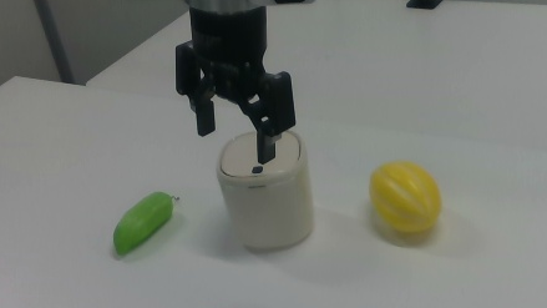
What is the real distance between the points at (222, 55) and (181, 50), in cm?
8.7
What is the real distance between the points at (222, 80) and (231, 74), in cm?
1.7
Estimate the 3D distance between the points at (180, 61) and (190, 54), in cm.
1.4
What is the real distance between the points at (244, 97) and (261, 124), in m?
0.031
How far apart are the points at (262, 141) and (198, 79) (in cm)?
11.5
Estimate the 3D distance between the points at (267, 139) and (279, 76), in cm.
7.1
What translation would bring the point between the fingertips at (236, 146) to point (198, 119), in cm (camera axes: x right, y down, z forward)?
-4.1, -3.0, 0.4
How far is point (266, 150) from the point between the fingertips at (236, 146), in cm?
5.4
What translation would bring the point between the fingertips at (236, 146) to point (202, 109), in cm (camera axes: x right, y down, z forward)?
-3.7, -4.1, 0.2
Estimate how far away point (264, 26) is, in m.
0.744
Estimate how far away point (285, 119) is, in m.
0.765
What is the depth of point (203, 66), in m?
0.786
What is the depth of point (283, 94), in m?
0.745
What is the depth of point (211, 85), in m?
0.786
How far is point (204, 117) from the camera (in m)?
0.835
